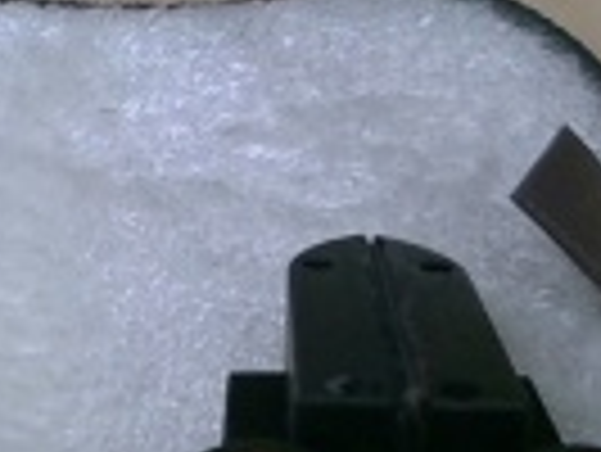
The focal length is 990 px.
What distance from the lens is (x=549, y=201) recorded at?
116 mm

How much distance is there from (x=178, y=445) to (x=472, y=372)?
1.54 inches

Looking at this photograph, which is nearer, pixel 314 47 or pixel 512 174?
pixel 512 174

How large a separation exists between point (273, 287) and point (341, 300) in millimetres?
29

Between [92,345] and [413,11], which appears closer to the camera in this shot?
[92,345]

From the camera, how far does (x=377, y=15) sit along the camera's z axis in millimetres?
153

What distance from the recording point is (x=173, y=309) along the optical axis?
11.7 centimetres

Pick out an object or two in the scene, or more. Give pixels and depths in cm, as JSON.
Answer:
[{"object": "small grey tag", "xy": [594, 223], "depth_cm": 12.1}]

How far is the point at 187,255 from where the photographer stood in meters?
0.122

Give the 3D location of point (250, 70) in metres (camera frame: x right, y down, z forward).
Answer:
(-0.008, -0.024, 0.150)

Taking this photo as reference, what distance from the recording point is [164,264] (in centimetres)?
12.1

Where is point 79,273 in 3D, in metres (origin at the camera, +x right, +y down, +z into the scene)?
(-0.028, 0.006, 0.125)

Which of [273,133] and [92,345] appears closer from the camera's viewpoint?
[92,345]

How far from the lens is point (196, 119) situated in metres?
0.146

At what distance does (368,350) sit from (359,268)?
18 millimetres

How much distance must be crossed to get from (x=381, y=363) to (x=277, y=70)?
0.078 m

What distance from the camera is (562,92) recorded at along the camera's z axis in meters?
0.145

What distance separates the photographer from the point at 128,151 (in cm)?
13.7
